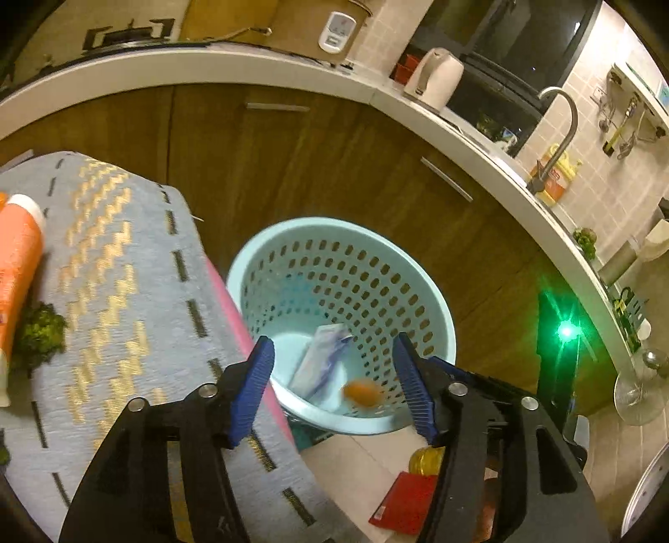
1. What is the distance between the camera and the spot at pixel (323, 199)? Give it in centimetres.
The camera is 75.4 cm from the spot at pixel (323, 199).
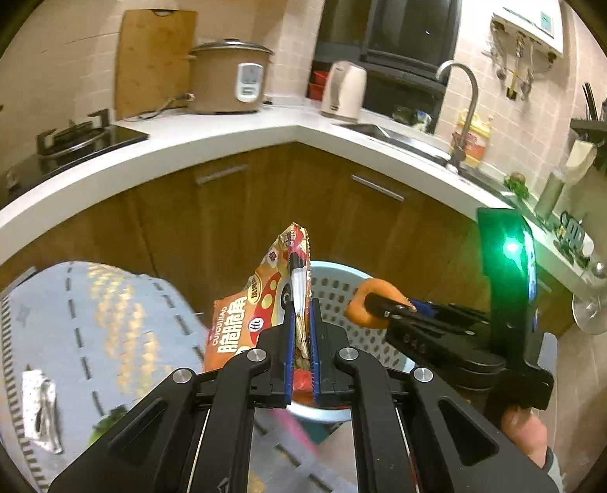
2. What is the distance between the camera and the spot at pixel (171, 298)? Give it in centimetres.
The camera is 23.8 cm from the spot at pixel (171, 298).
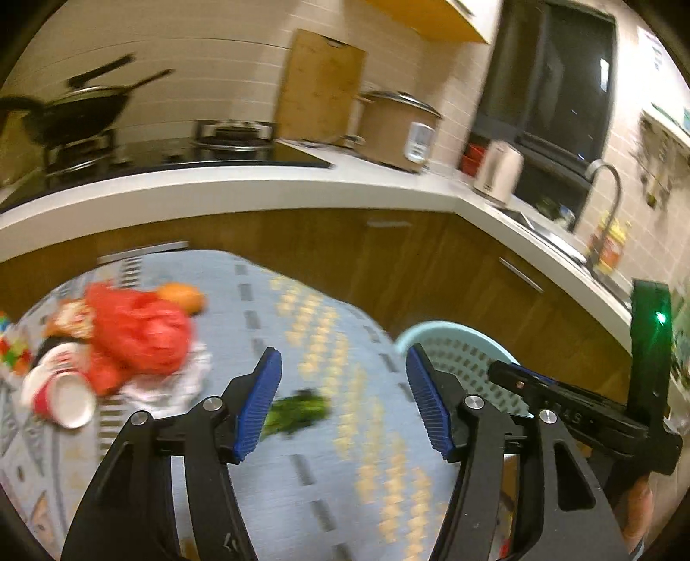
3. What is the distance between the camera and the spot at pixel (280, 175)? Give it in centimetres.
The camera is 38.8 cm from the spot at pixel (280, 175).
